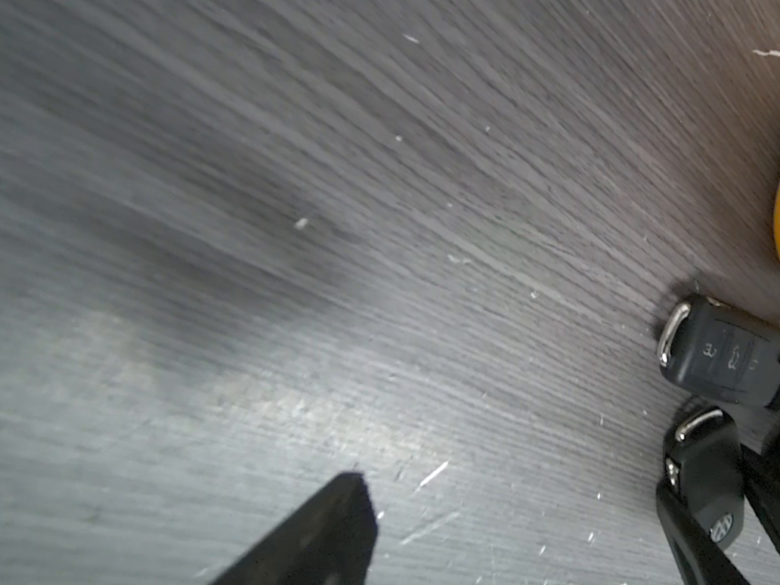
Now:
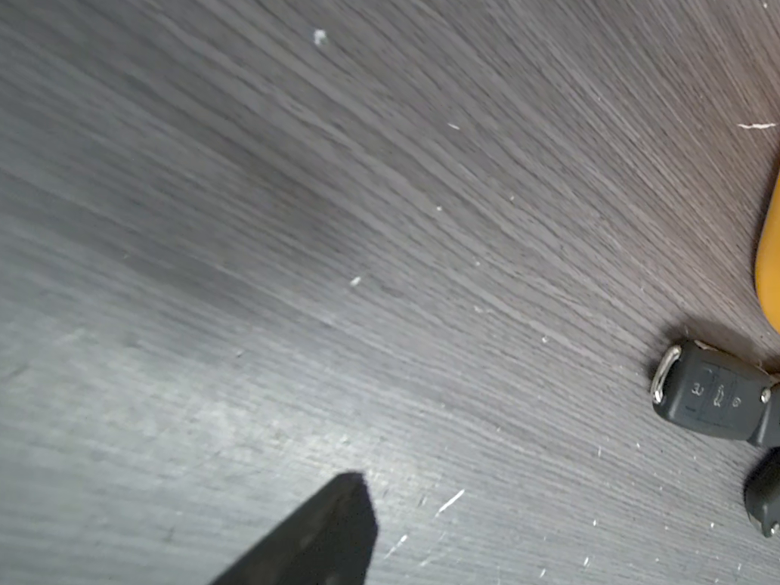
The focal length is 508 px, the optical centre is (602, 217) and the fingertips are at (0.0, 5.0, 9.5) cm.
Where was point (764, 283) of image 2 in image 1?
out of view
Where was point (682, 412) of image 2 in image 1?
[692, 376]
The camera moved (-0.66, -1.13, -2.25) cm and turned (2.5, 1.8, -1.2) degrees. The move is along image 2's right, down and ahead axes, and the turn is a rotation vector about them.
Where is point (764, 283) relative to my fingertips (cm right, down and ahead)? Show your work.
Match in image 1: out of view, so can't triangulate
Depth ≈ 22.0 cm
Right of the camera ≈ 7.0 cm
Down from the camera ≈ 2.7 cm
From the fingertips = (right, down, depth) − fingertips = (7.0, 2.7, 22.0) − (0.0, 5.0, 9.5) = (7.0, -2.3, 12.5) cm
Would closing now pinch that exact spot? no
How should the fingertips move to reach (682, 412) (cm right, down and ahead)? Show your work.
Match in image 1: (692, 376)
Lens distortion: small, but non-square pixels can throw off triangulation
Depth ≈ 20.4 cm
Right of the camera ≈ 3.2 cm
Down from the camera ≈ 7.3 cm
From the fingertips = (right, down, depth) − fingertips = (3.2, 7.3, 20.4) − (0.0, 5.0, 9.5) = (3.2, 2.3, 10.9) cm
Would closing now pinch that exact spot? no
